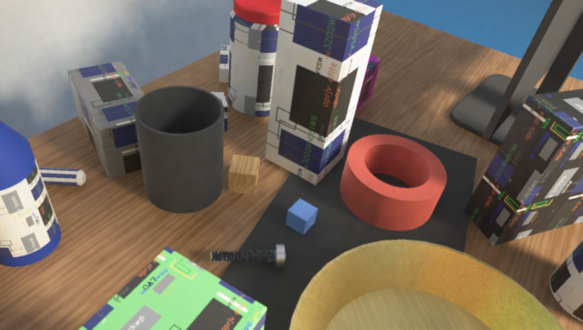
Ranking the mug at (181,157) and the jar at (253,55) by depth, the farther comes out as the jar.
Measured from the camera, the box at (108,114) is 18.3in away.
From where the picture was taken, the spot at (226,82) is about 26.5in away.
